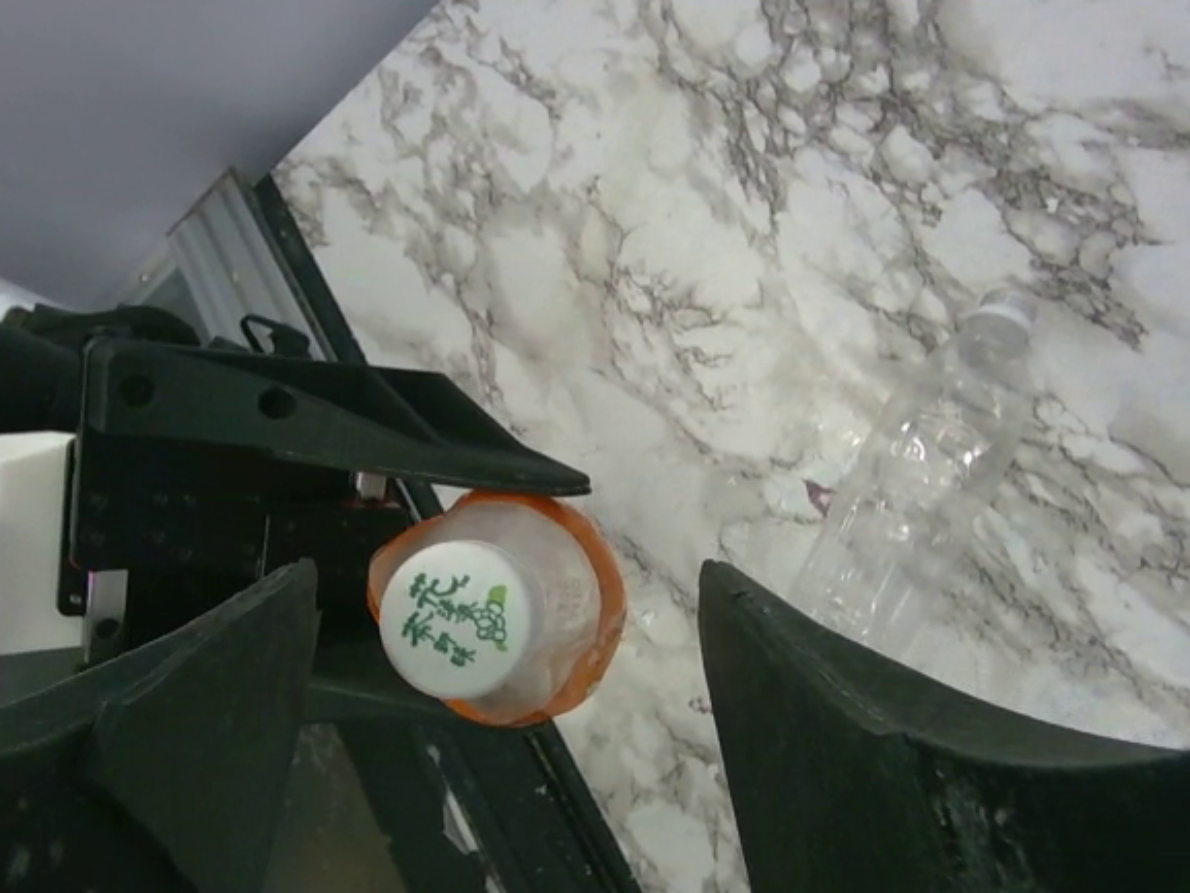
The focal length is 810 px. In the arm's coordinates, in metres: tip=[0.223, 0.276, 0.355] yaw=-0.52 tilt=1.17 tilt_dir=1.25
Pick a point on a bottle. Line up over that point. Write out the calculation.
Bottle: at (939, 448)
Where the gripper would land: (504, 579)
Offset right in the image ≈ 0.083 m
Offset up in the image ≈ 0.102 m
Image right, in the arm's axes = (cos(yaw), sin(yaw)) = (cos(-0.52), sin(-0.52)) = (0.868, -0.497)
Image up, in the arm's axes = (-sin(yaw), cos(yaw)) = (0.497, 0.868)
Move = offset right × image right + offset up × image up = 0.083 × (0.868, -0.497) + 0.102 × (0.497, 0.868) = (0.123, 0.047) m
New position = tip + move = (0.223, 0.276) + (0.123, 0.047) = (0.346, 0.323) m
Distance to move = √(0.123² + 0.047²) = 0.132 m
Already lined up (within 0.02 m)? 0.132 ≥ 0.02, so no
